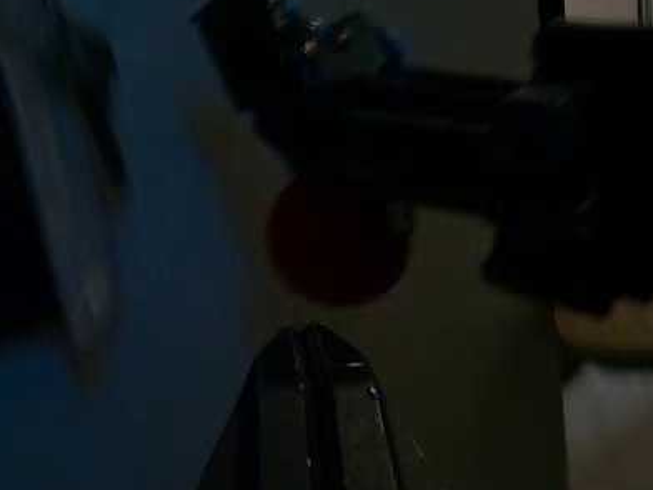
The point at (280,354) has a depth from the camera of 9.4 centimetres.
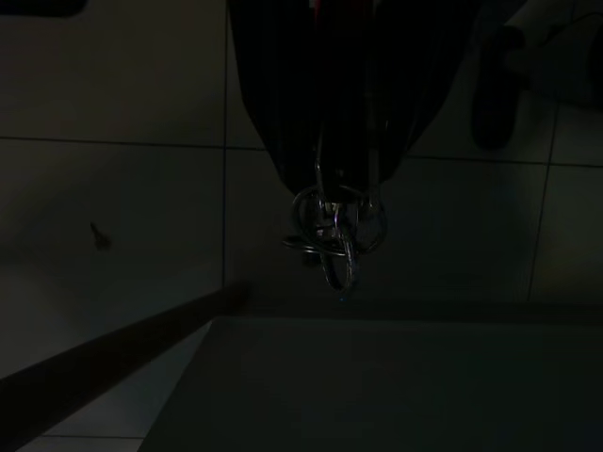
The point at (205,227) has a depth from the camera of 69.5 centimetres.
